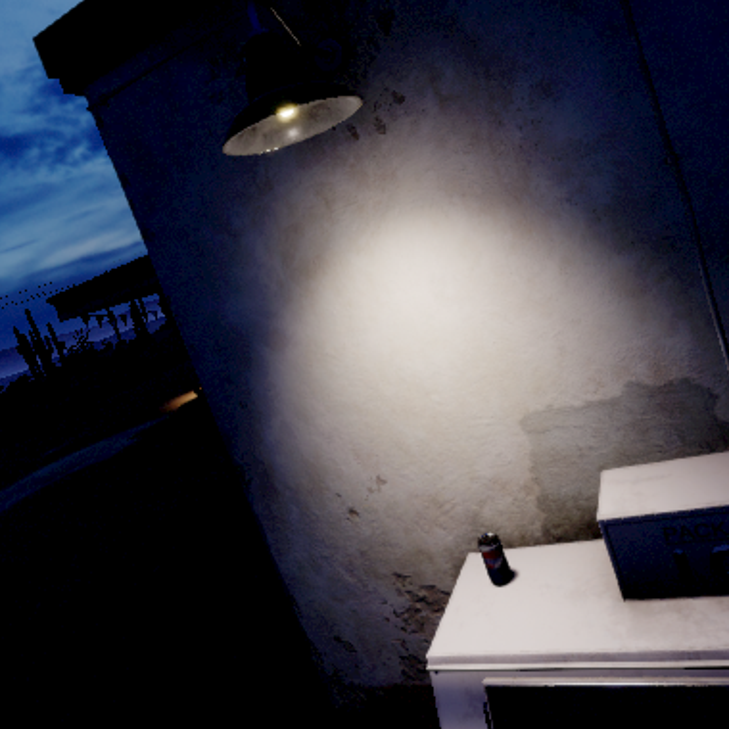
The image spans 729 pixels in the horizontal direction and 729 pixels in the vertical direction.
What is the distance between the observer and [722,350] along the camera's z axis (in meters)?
2.05

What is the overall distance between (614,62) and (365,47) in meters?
0.88

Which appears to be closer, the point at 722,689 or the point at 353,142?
the point at 722,689

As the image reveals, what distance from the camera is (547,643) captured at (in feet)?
6.59

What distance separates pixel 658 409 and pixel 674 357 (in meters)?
0.20

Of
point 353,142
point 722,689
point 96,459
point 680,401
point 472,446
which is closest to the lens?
point 722,689

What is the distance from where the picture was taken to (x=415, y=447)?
104 inches

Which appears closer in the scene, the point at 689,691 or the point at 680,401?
the point at 689,691

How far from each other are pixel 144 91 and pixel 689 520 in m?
2.68

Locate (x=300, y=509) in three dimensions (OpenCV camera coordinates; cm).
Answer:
(-31, 69, 301)

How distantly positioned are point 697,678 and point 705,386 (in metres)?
0.91

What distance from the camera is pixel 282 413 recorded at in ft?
9.42

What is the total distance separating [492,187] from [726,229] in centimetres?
77

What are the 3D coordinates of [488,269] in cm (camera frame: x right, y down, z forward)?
(47, -36, 229)

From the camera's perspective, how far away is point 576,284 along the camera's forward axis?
2186mm

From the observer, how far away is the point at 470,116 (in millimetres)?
2145

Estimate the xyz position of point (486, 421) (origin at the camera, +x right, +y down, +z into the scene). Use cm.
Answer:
(49, 22, 249)

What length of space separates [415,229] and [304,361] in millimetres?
791

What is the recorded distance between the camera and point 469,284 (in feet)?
7.67

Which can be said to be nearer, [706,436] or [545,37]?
[545,37]

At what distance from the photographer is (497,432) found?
2.48 m

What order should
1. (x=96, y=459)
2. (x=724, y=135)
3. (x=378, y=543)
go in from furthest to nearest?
1. (x=96, y=459)
2. (x=378, y=543)
3. (x=724, y=135)

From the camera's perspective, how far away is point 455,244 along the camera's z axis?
7.58 ft
